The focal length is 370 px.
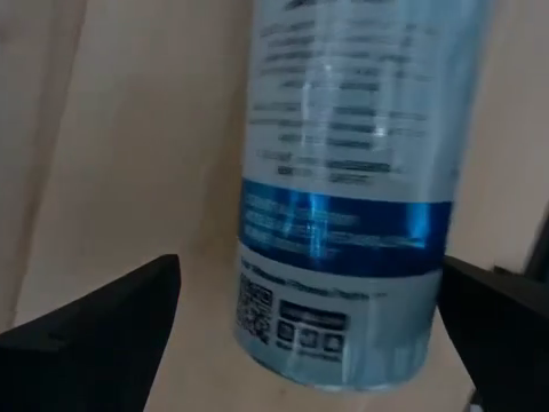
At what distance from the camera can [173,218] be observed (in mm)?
126

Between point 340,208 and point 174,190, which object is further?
point 174,190

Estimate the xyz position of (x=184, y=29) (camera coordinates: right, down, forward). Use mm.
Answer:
(-28, -54, 114)

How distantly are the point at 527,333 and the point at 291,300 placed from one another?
48mm

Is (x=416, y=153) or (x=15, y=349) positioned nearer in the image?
(x=15, y=349)

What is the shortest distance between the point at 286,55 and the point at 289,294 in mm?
52

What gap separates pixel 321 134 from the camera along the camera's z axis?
0.248 feet

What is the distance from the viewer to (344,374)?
81 mm

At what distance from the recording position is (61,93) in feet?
0.36

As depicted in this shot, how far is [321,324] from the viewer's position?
80 mm

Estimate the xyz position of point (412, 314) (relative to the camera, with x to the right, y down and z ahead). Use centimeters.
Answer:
(3.2, 2.5, 8.4)

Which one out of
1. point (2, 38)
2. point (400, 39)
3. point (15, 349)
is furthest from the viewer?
point (2, 38)

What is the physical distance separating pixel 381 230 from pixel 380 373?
0.110 ft

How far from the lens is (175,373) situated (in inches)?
5.46

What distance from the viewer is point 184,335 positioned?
136 mm

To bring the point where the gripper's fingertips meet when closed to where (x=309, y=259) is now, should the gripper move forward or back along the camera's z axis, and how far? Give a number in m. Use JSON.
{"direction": "back", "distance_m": 0.030}

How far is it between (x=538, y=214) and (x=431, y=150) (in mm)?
131

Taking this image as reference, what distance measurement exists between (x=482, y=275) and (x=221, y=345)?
9.5cm

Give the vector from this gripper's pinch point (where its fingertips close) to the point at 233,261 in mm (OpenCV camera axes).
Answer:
(-27, 0, 26)

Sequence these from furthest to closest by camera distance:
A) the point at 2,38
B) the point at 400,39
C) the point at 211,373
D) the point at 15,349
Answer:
the point at 211,373 > the point at 2,38 > the point at 400,39 > the point at 15,349

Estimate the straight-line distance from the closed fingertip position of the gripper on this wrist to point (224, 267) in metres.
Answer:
0.04

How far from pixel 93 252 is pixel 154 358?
0.05m

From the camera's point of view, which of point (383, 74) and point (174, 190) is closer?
point (383, 74)

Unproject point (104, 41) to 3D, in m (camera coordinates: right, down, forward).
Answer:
(-0.050, -0.048, 0.109)

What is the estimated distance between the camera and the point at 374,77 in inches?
2.85

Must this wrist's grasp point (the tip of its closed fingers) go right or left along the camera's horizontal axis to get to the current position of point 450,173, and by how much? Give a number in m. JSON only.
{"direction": "right", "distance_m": 0.028}

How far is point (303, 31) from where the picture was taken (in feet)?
0.25
